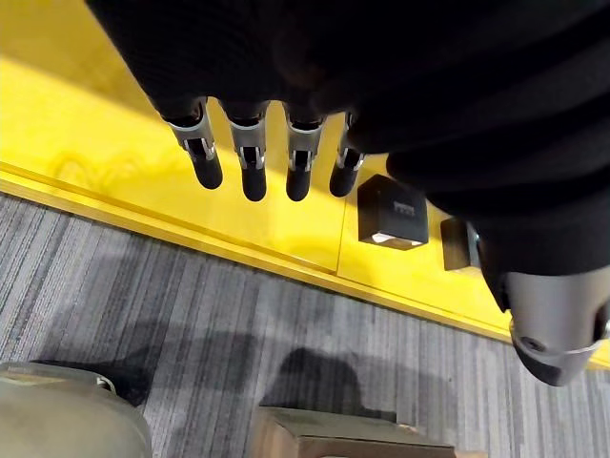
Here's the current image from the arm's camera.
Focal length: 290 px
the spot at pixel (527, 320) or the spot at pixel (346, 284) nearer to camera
spot at pixel (527, 320)

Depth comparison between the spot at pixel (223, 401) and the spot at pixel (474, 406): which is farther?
spot at pixel (474, 406)

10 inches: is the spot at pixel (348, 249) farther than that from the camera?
Yes.

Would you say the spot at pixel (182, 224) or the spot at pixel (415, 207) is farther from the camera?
spot at pixel (415, 207)

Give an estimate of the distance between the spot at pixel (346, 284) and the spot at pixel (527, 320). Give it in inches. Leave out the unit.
12.5

